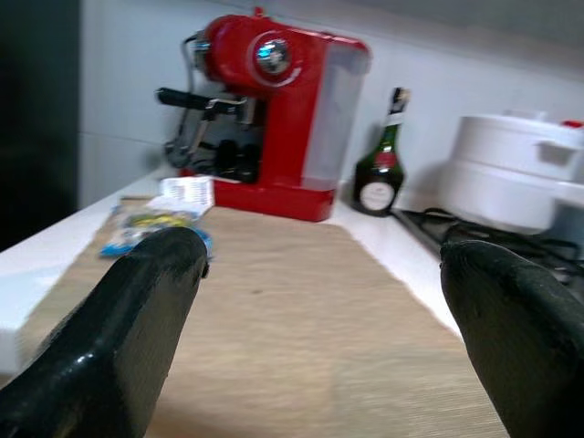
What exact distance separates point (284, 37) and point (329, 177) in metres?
0.223

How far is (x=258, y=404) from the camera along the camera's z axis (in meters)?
0.231

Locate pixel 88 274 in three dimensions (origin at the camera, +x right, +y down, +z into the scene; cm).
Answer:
(-17.4, 5.2, 31.1)

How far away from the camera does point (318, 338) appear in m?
0.287

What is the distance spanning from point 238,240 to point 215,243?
0.107 feet

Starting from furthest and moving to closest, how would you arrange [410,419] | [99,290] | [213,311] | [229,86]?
1. [229,86]
2. [213,311]
3. [410,419]
4. [99,290]

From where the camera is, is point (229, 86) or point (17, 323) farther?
point (229, 86)

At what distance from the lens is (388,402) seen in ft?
0.796

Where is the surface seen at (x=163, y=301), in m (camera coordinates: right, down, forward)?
(-0.026, 0.018, 0.074)

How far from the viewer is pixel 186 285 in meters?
0.089

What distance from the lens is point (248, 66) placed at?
0.531 m

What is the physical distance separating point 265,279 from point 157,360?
0.294 meters

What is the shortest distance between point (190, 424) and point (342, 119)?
1.563ft

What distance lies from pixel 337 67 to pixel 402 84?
0.290 m

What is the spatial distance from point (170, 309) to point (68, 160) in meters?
0.764

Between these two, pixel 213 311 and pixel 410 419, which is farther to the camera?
pixel 213 311

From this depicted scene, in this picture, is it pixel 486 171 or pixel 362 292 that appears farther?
pixel 486 171

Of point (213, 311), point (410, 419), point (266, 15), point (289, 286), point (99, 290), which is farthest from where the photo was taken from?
point (266, 15)

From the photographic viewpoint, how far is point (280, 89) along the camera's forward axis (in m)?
0.548

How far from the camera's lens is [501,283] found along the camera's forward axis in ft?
0.241

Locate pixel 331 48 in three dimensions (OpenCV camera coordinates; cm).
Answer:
(6.0, -24.3, 53.6)

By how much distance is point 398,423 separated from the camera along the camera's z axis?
234 millimetres

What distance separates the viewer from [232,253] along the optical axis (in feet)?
1.359
